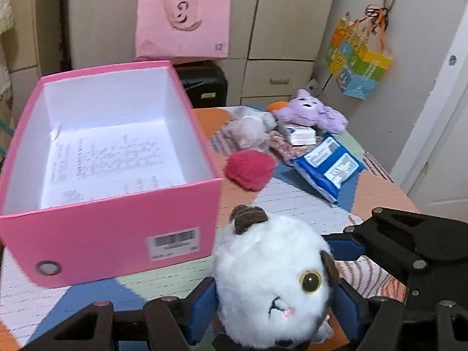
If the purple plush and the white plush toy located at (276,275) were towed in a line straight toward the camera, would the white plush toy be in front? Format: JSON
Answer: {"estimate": "yes"}
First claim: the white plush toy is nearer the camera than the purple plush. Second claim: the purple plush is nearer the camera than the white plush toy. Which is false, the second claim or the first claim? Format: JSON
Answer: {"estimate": "the second claim"}
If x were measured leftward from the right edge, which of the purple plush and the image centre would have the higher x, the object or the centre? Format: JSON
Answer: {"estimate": "the centre"}
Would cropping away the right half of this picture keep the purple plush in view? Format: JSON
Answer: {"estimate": "no"}
